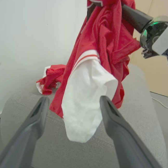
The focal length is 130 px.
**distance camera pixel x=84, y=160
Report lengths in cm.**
roughly 33.5 cm

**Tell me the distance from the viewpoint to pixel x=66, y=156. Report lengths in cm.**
roughly 35.0 cm

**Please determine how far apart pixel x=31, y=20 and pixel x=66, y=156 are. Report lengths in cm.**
roughly 71.6 cm

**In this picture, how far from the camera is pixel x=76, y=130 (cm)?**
roughly 18.4 cm

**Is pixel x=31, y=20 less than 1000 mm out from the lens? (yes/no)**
yes

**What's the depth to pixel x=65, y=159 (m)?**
roughly 0.352 m

